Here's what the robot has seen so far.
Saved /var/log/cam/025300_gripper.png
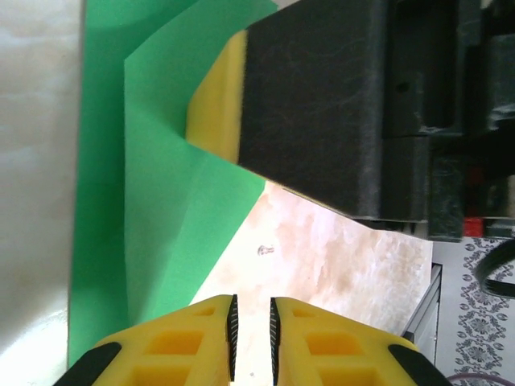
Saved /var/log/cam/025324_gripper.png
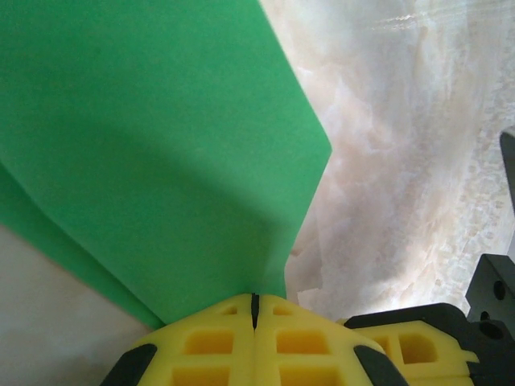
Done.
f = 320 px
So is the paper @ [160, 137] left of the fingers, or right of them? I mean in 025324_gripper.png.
left
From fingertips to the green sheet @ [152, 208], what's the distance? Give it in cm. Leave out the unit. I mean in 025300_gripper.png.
5.4
